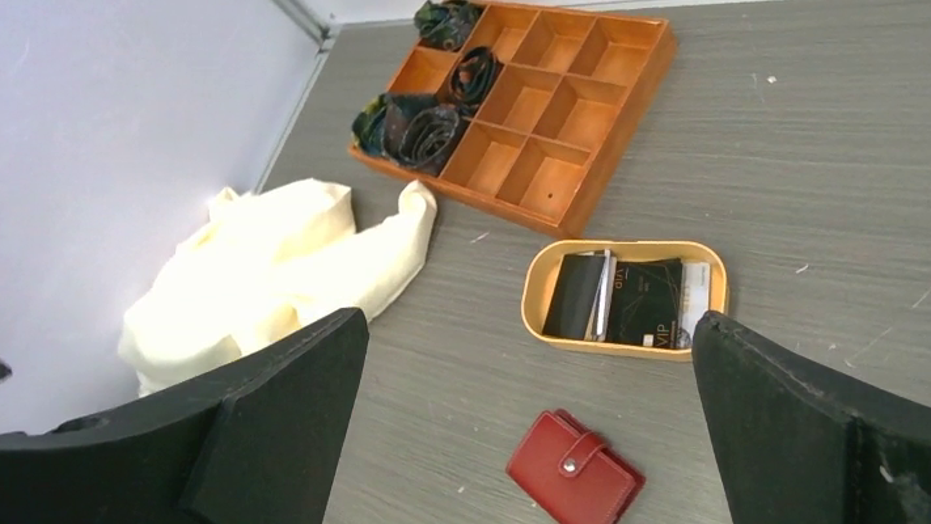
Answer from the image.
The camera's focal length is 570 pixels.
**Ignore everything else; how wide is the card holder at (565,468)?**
~107 millimetres

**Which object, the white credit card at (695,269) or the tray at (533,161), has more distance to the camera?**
the tray

